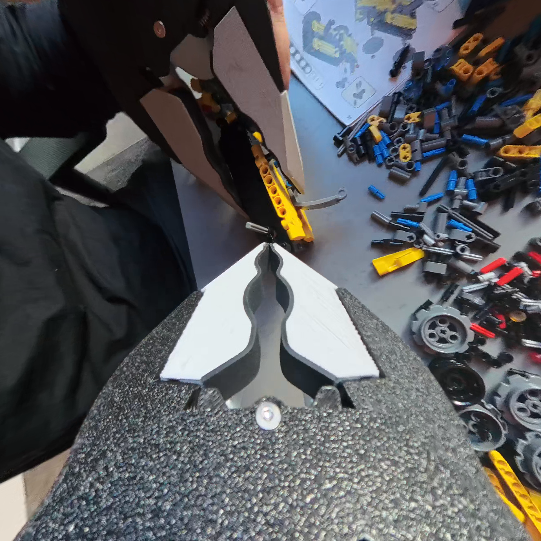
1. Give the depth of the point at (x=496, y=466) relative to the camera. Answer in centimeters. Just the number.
16.2
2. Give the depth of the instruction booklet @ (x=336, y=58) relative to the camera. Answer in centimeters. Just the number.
20.7
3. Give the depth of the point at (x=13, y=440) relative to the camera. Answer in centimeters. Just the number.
20.5
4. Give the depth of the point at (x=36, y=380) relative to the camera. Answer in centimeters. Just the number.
21.1
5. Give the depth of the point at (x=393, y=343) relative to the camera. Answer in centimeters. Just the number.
7.4
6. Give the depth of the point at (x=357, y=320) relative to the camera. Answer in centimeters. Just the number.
8.2
